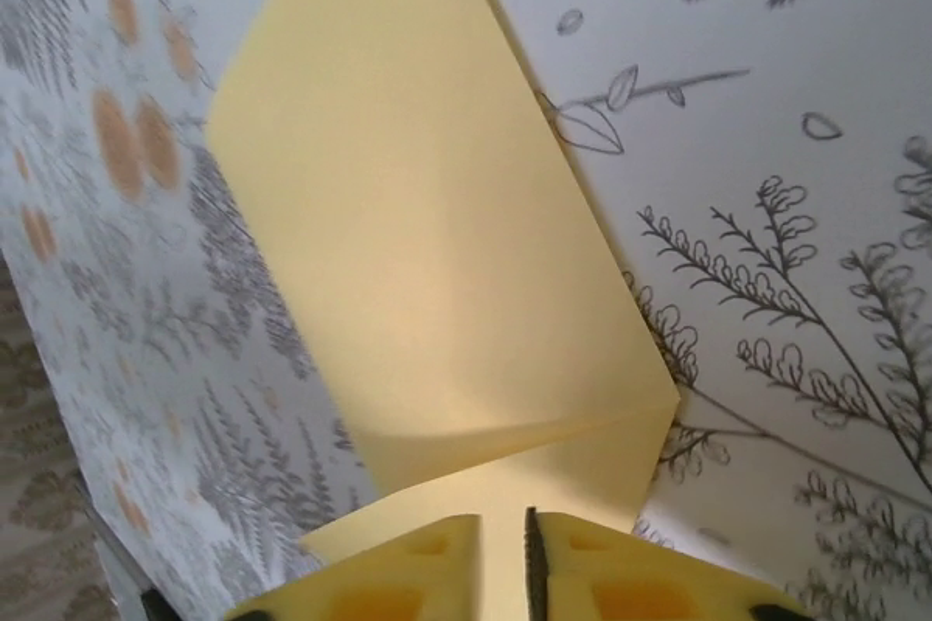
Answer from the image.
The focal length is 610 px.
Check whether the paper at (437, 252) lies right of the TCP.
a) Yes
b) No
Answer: b
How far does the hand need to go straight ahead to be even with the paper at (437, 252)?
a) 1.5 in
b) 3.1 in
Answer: a
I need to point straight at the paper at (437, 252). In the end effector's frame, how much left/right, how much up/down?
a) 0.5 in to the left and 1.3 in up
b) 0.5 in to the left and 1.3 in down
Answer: a
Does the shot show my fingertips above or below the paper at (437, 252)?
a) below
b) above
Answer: a
